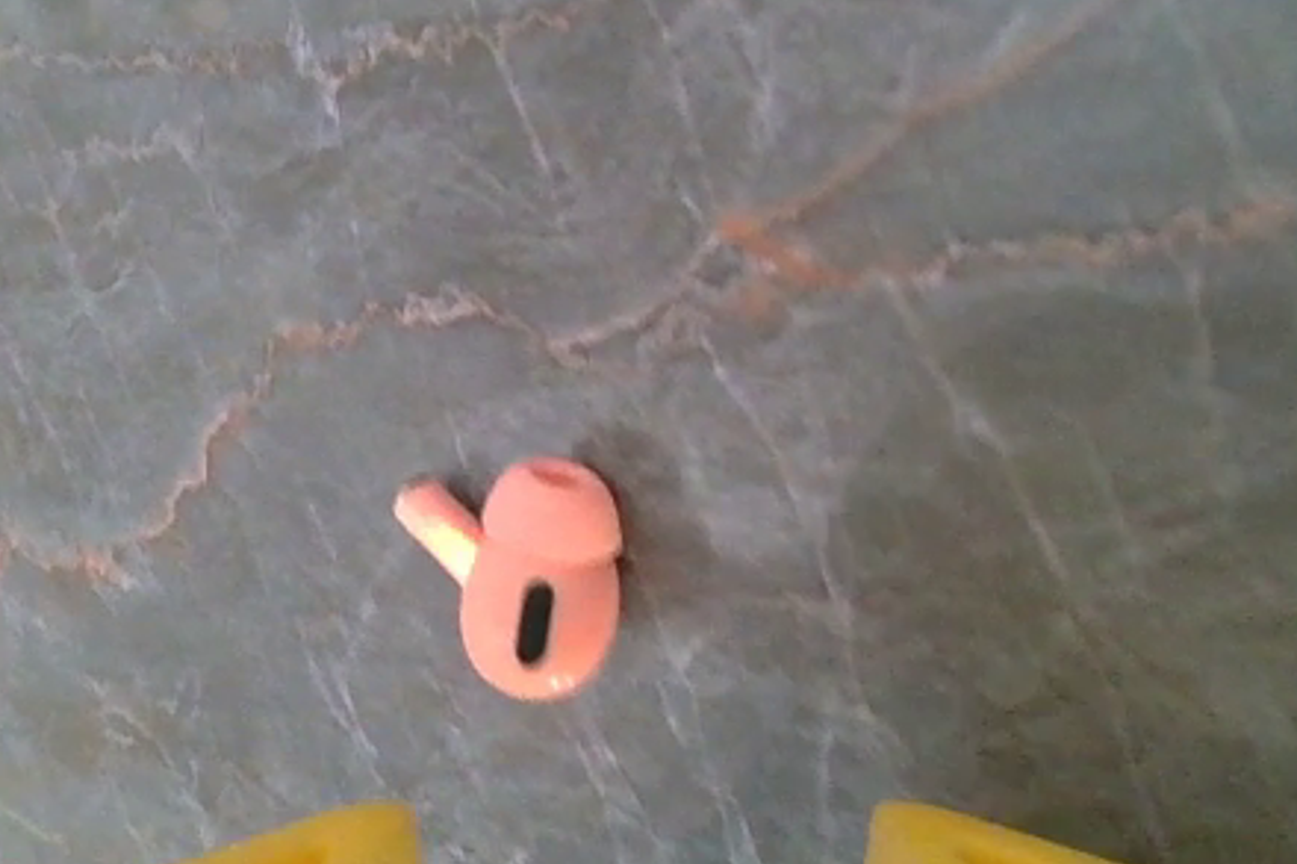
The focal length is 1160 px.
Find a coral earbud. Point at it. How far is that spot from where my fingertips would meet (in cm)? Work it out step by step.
Where the fingertips would meet: pixel (644, 857), depth: about 9.3 cm
Coral earbud: pixel (540, 579), depth: about 10.9 cm
Forward = object depth - fingertip depth = 10.9 - 9.3 = 1.6 cm
Right of the fingertips: about -1.0 cm
Down from the fingertips: about -2.1 cm
Total distance = sqrt(forward^2 + right^2 + down^2) = sqrt(1.6^2 + (-1.0)^2 + (-2.1)^2) = 2.8 cm
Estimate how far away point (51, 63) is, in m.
0.16
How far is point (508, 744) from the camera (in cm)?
13.9
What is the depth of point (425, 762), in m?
0.15
